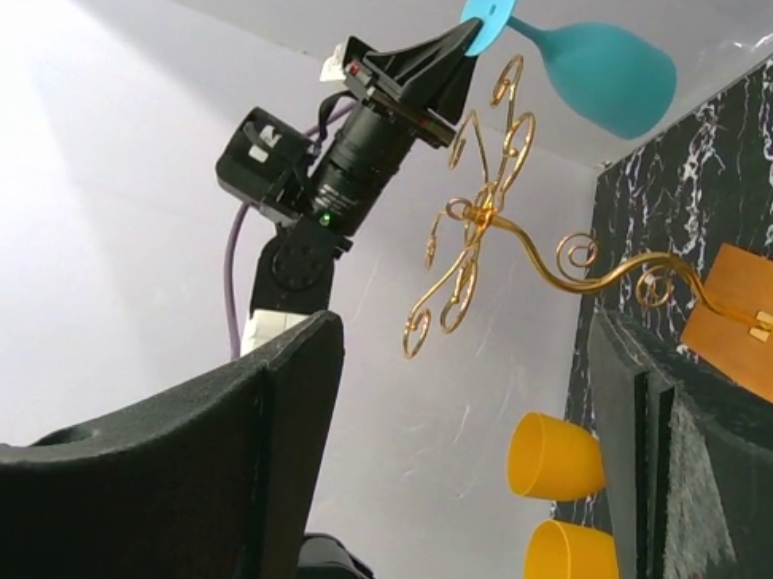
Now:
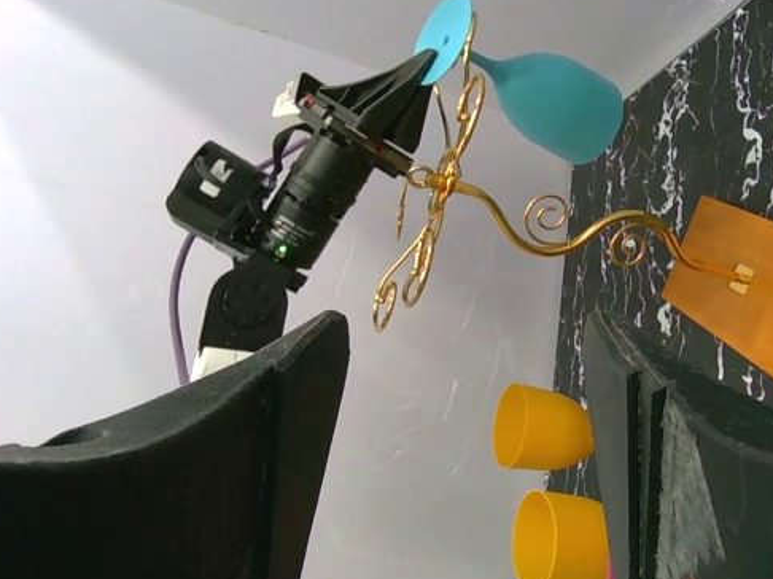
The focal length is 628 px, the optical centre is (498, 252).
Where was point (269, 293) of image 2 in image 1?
moved
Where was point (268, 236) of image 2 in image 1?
moved
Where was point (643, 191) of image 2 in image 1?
[665, 230]
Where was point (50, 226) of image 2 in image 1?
[85, 228]
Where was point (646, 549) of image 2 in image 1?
on the gripper
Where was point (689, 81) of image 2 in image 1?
[716, 126]
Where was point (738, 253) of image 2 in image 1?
[760, 300]
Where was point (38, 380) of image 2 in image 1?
[63, 379]
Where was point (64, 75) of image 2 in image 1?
[111, 83]
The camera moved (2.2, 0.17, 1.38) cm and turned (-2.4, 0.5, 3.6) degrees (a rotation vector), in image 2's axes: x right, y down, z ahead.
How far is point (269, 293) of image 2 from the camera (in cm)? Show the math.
Match in image 1: it moved, so can't triangulate
Depth: about 48.3 cm
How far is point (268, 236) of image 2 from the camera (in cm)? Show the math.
Match in image 1: it moved, so can't triangulate
Depth: about 48.9 cm
